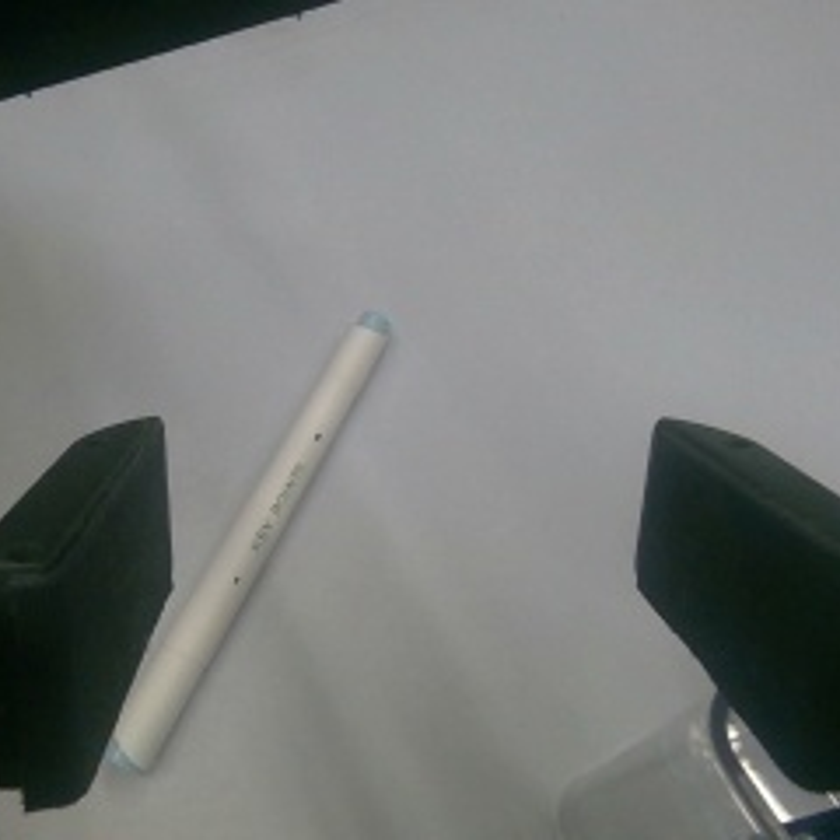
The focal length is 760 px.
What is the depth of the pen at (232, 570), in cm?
21.7
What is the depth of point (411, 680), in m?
0.193
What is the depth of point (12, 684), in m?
0.062
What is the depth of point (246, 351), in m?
0.253
